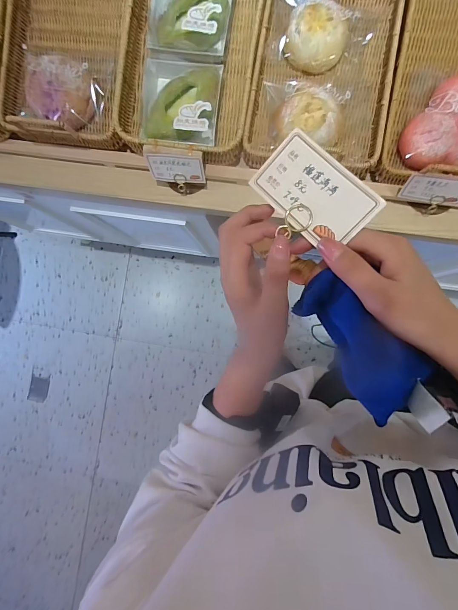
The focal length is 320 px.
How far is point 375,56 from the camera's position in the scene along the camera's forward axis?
19.95 inches

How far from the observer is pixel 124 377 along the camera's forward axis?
136.4 centimetres

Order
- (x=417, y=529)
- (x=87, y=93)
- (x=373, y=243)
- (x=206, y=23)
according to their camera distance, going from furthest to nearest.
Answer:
(x=87, y=93), (x=206, y=23), (x=373, y=243), (x=417, y=529)

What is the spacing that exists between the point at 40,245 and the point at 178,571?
1.57m

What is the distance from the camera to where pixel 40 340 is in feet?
4.62

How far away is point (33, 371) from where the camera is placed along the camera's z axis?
141.1 cm

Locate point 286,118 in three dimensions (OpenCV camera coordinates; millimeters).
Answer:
(85, -273, 470)

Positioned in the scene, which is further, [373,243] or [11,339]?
[11,339]

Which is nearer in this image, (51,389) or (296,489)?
(296,489)

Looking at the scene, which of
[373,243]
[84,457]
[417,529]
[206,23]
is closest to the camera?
[417,529]

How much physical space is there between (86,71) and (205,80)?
7.69 inches

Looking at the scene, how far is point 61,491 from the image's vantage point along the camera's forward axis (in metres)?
1.39

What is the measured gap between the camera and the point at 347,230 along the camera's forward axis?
0.764ft

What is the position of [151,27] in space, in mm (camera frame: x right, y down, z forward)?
(-120, -431, 497)

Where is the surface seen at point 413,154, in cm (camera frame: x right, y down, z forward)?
(27.0, -22.2, 47.1)

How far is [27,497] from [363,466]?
168.4 centimetres

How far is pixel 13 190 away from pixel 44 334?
88.1cm

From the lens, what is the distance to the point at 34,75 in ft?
1.67

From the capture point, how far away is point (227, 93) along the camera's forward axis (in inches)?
19.98

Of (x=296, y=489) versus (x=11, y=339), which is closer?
(x=296, y=489)

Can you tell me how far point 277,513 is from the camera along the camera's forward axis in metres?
0.19

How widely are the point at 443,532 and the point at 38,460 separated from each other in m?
1.64

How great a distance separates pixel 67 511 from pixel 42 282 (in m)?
1.00
